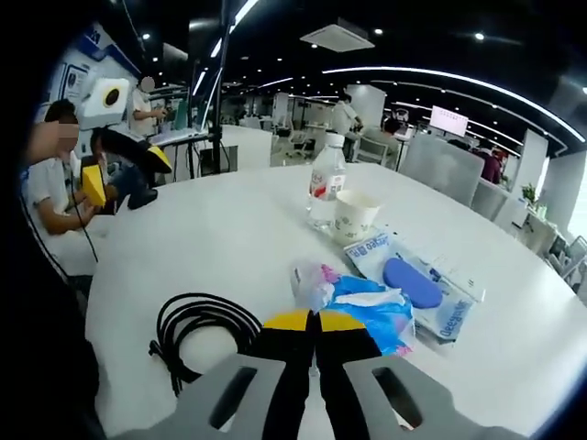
The paper cup is approximately 2.5 in in width.
The longest measurement of the paper cup is around 4.0 in.
The camera is separated from the paper cup by 12.1 in.
